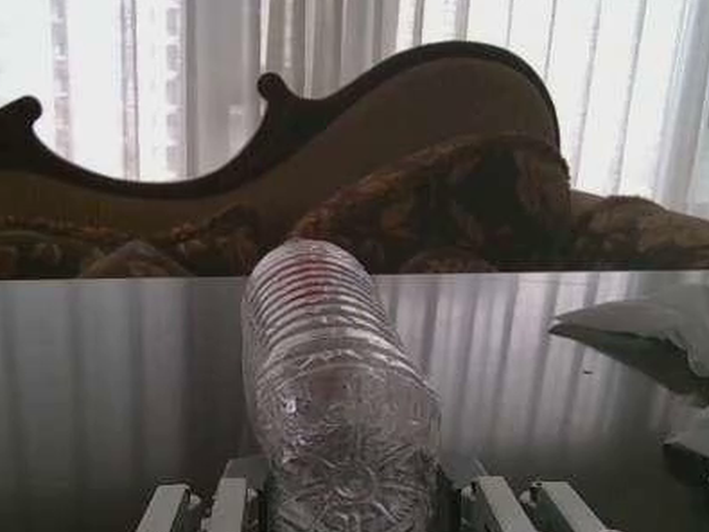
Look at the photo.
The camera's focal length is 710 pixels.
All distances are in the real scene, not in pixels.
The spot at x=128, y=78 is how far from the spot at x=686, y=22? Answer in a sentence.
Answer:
Taking depth into account, the spot at x=686, y=22 and the spot at x=128, y=78 are 6.7 ft apart.
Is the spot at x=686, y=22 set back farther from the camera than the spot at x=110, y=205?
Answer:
Yes
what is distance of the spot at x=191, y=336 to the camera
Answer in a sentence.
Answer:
In this image, the depth of the spot at x=191, y=336 is roughly 1.3 ft.
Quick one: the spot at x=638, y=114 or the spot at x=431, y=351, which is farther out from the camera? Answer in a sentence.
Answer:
Of the spot at x=431, y=351 and the spot at x=638, y=114, the camera is farther from the spot at x=638, y=114.
